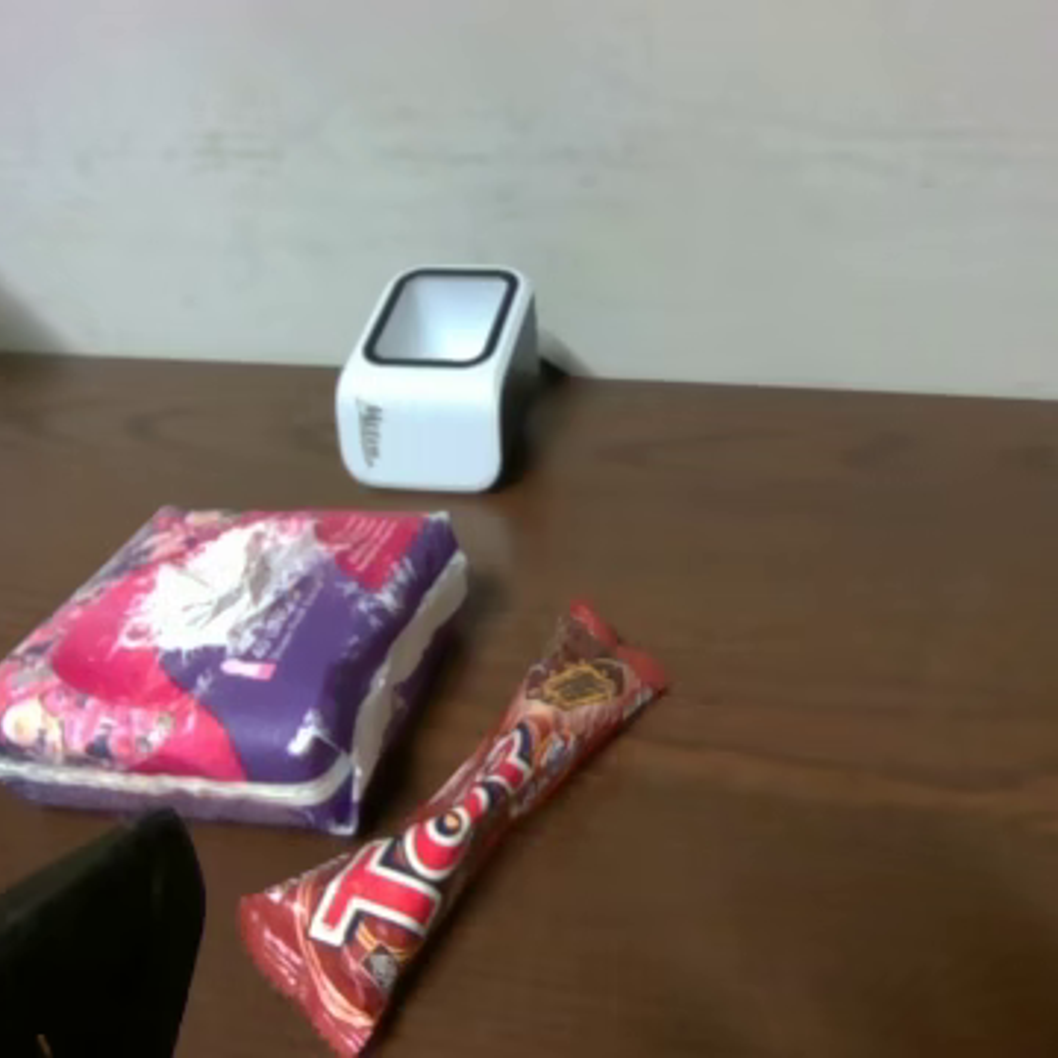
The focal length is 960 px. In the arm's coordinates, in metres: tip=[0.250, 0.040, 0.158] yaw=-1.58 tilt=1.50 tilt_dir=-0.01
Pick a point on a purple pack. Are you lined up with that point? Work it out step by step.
Purple pack: pixel (210, 689)
Spot straight below the gripper: below the picture
Error right in the picture ≈ -0.137 m
Error up in the picture ≈ 0.161 m
Picture right, in the arm's axes = (cos(yaw), sin(yaw)) = (cos(-1.58), sin(-1.58)) = (-0.009, -1.000)
Picture up, in the arm's axes = (-sin(yaw), cos(yaw)) = (1.000, -0.009)
Move = error right × picture right + error up × picture up = -0.137 × (-0.009, -1.000) + 0.161 × (1.000, -0.009) = (0.162, 0.136) m
Goal = tip + move = (0.250, 0.040) + (0.162, 0.136) = (0.412, 0.176) m
Length of the move = √(0.162² + 0.136²) = 0.212 m
Lined up (within 0.02 m)? 0.212 ≥ 0.02, so no
